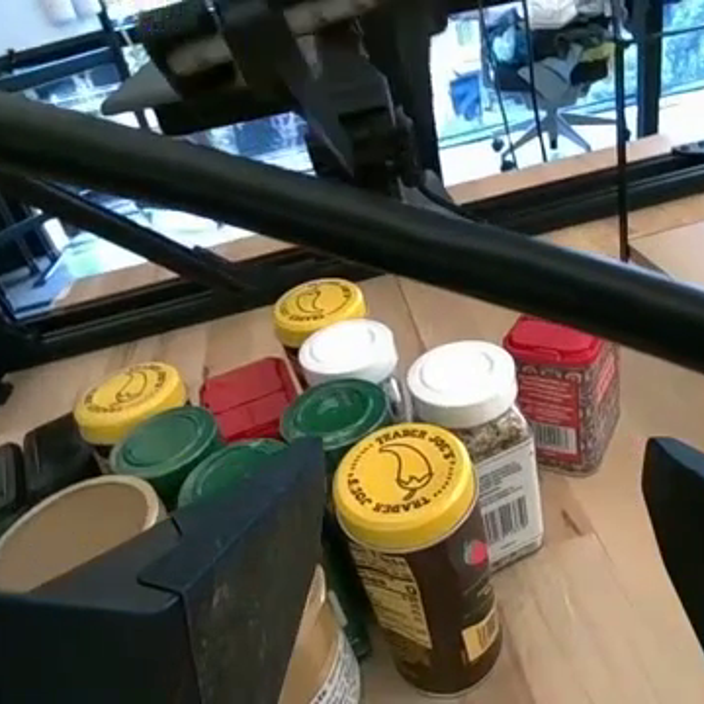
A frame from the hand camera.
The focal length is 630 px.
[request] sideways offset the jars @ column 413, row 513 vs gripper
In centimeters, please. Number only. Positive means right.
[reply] -1.5
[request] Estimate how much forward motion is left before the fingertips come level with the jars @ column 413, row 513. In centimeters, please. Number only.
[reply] 7.5
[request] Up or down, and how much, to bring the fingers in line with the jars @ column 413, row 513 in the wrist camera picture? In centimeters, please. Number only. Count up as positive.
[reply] -6.2
